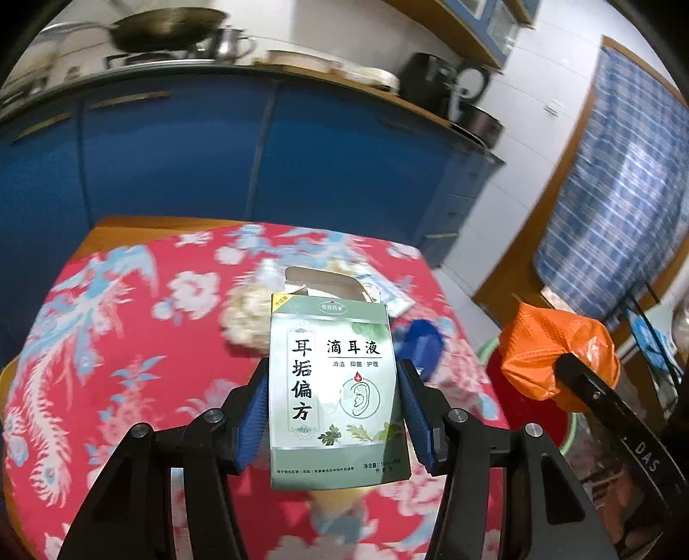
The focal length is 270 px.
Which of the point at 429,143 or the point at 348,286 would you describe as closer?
the point at 348,286

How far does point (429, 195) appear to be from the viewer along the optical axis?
983mm

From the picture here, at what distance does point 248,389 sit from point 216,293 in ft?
0.703

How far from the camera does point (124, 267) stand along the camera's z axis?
0.254 metres

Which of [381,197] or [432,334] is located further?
[381,197]

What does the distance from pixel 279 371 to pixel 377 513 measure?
0.168 m

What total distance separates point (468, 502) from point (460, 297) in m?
1.584

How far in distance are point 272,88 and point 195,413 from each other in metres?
0.550

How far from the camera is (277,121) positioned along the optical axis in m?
0.464

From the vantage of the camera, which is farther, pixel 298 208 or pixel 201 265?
pixel 298 208

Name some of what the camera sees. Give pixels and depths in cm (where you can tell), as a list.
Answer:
- table [108, 345]
- green medicine box [333, 387]: 10.2 cm
- small wrapper [393, 297]: 32.7 cm

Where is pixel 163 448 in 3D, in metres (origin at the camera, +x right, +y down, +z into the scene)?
(-0.056, 0.049, 0.061)

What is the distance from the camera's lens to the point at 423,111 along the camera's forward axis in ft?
2.038

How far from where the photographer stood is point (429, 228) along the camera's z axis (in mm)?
1180

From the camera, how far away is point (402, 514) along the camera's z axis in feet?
0.532

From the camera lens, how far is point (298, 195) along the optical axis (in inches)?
25.45

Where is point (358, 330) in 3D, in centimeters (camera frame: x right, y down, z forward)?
(0.9, 1.6, 11.9)

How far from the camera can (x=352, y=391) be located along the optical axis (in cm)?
10.3
